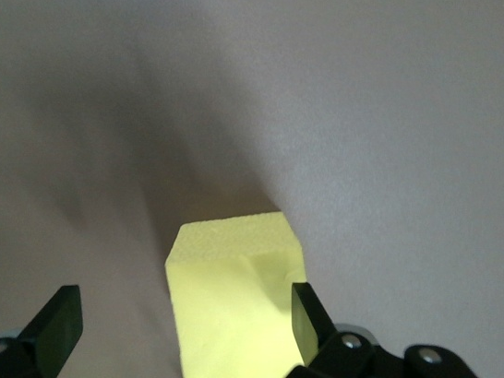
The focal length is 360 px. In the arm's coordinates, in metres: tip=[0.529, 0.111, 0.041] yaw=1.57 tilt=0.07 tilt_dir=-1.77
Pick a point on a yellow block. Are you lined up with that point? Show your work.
Yellow block: pixel (232, 269)
Spot straight below the gripper: (187, 288)
Gap right in the picture ≈ 0.020 m
Gap up in the picture ≈ 0.014 m
Picture right, in the arm's axes = (cos(yaw), sin(yaw)) = (cos(1.57), sin(1.57)) = (0.001, 1.000)
Picture up, in the arm's axes = (-sin(yaw), cos(yaw)) = (-1.000, 0.001)
Move = gap right × picture right + gap up × picture up = 0.020 × (0.001, 1.000) + 0.014 × (-1.000, 0.001) = (-0.014, 0.020) m
Goal = tip + move = (0.529, 0.111) + (-0.014, 0.020) = (0.515, 0.131) m
Length of the move = √((-0.014)² + 0.020²) = 0.024 m
Lined up (within 0.02 m)? 0.024 ≥ 0.02, so no
